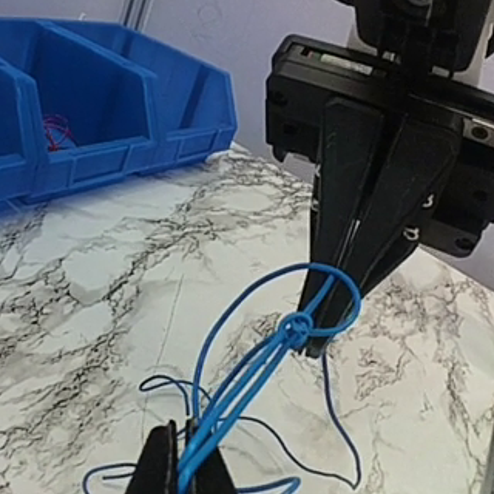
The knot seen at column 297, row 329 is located 5.9 cm from the end effector's fingertips.
